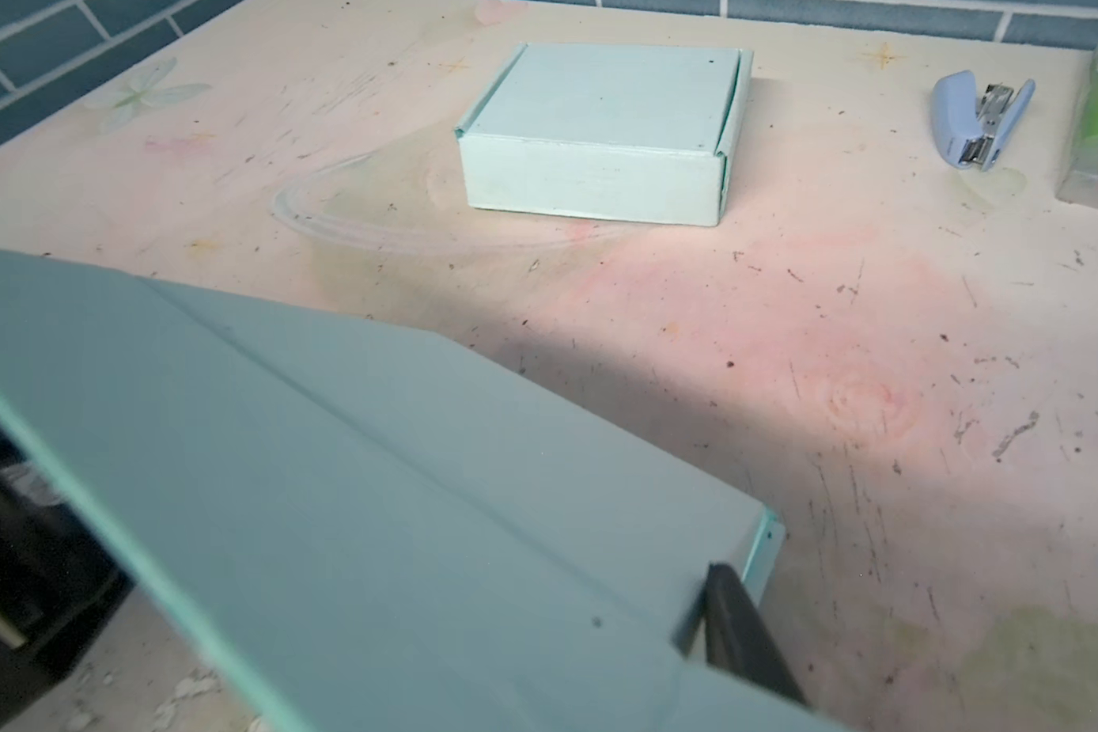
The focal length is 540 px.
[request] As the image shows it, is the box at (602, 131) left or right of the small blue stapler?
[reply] left
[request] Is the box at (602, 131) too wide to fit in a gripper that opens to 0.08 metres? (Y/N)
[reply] Y
